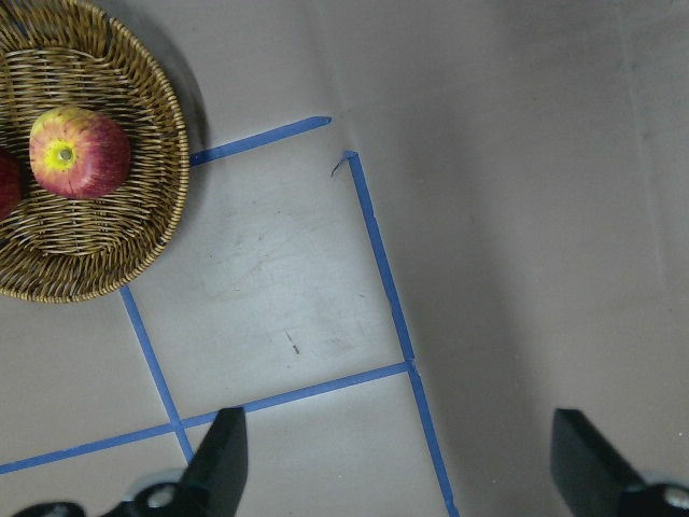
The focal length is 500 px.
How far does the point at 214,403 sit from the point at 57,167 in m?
0.240

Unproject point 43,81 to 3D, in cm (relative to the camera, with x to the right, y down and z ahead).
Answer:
(-25.2, -14.4, 40.5)

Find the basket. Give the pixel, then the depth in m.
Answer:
[108, 248], 0.427 m

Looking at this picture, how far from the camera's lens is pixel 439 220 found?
0.419 meters

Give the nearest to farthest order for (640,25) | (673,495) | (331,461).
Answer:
(673,495) < (640,25) < (331,461)

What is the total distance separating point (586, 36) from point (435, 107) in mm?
128

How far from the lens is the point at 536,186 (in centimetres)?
41.1

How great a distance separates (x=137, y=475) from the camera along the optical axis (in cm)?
48.3

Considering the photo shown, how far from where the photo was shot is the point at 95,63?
0.399 m

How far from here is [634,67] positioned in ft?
1.303

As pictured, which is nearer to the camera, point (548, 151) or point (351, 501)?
point (548, 151)

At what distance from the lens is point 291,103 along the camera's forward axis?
1.329 ft

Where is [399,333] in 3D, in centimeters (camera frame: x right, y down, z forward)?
(4.0, 6.6, 44.2)

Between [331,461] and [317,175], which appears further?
[331,461]

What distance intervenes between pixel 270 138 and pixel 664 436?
0.438 m

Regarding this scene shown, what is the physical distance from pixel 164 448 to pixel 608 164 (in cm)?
46.8

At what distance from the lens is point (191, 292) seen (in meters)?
0.442

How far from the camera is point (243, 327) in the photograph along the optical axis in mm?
447
